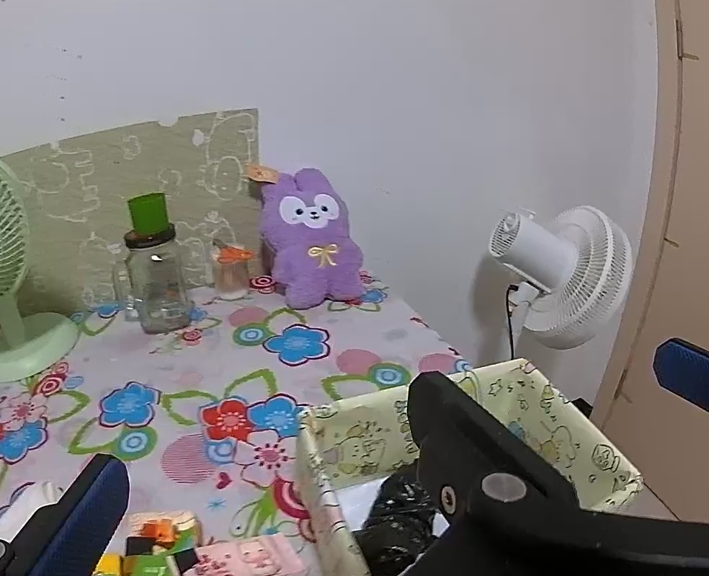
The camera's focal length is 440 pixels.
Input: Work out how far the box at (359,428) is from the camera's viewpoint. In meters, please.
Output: It's 0.30m away.
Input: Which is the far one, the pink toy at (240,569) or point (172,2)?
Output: Point (172,2) sits farther back.
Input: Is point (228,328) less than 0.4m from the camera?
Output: no
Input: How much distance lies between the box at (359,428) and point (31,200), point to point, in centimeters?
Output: ~60cm
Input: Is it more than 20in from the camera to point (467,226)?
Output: yes
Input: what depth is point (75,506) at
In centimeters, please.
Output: The camera is 7cm from point (75,506).
